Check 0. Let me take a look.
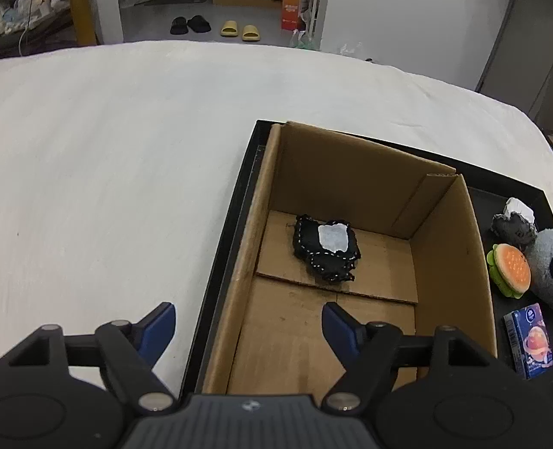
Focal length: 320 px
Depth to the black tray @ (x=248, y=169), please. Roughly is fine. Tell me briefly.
I'd estimate 28 centimetres.
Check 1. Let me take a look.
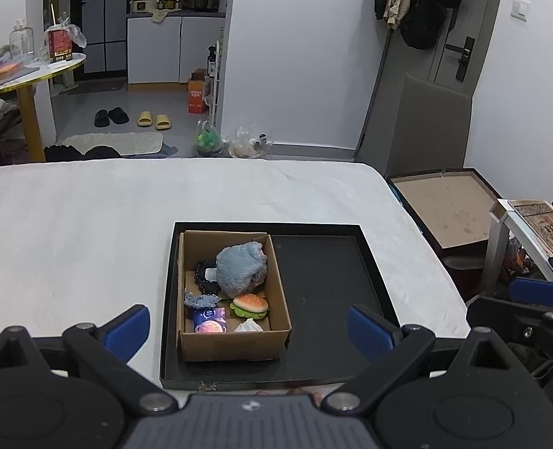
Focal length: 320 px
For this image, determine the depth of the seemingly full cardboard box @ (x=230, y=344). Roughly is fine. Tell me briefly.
Roughly 37 centimetres.
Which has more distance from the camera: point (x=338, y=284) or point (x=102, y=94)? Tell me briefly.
Point (x=102, y=94) is more distant.
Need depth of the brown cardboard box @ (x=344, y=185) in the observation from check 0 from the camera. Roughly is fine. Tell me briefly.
Close to 23 centimetres.
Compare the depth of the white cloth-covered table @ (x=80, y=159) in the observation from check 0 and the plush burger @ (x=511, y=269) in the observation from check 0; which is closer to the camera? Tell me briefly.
Pretty sure it's the plush burger.
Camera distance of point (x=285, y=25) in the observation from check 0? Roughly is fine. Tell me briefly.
164 centimetres, roughly.
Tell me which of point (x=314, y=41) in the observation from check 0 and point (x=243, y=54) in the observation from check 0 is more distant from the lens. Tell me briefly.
It would be point (x=314, y=41) in the observation from check 0.
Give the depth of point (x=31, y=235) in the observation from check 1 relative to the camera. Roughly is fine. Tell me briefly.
The camera is 52 centimetres from point (x=31, y=235) in the observation from check 1.
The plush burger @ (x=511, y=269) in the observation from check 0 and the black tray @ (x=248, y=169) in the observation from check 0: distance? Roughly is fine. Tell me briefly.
Straight line: 26 centimetres.
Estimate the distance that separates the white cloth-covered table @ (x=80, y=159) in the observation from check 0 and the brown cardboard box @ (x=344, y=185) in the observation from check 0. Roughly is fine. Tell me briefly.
My estimate is 28 centimetres.
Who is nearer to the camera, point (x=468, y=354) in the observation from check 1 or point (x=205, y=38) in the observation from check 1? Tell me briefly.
Point (x=468, y=354) in the observation from check 1.
